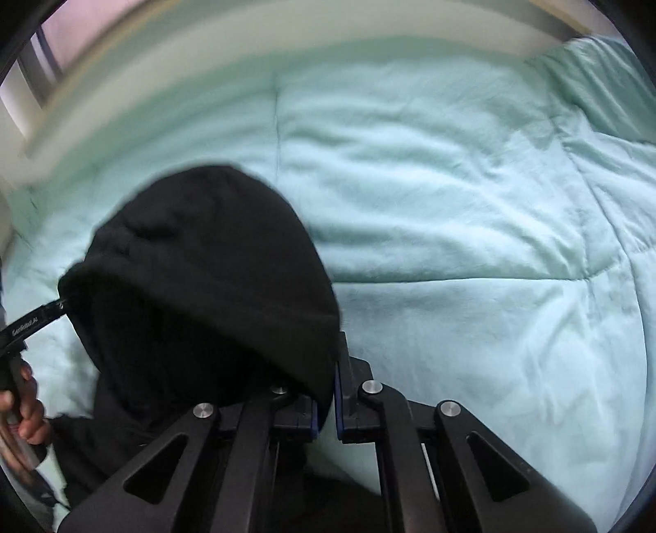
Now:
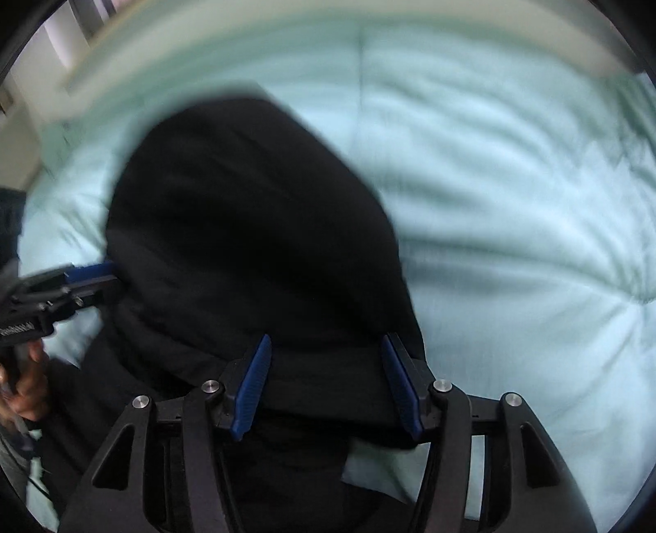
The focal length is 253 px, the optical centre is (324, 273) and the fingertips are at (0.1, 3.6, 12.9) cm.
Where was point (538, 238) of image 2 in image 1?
[452, 250]
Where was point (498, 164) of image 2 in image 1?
[405, 189]
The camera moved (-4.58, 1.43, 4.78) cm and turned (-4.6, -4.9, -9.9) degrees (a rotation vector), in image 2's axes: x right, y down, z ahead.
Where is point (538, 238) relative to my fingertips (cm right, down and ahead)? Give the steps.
Same point in image 1: (452, 250)
Lens distortion: too large to triangulate
Estimated depth ≈ 15.9 cm
Right of the camera ≈ 18.6 cm
Down from the camera ≈ -3.1 cm
Offset = (right, down, depth) - fingertips = (18.6, -3.1, 15.9) - (0.1, 3.6, 12.9) = (18.5, -6.7, 3.0) cm
Is that point where the fingertips would close? no
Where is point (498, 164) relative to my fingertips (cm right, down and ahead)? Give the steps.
Same point in image 1: (405, 189)
Lens distortion: too large to triangulate
Estimated depth ≈ 18.6 cm
Right of the camera ≈ 17.0 cm
Down from the camera ≈ -10.6 cm
Offset = (right, down, depth) - fingertips = (17.0, -10.6, 18.6) - (0.1, 3.6, 12.9) = (16.9, -14.2, 5.7) cm
Is that point where the fingertips would close? no
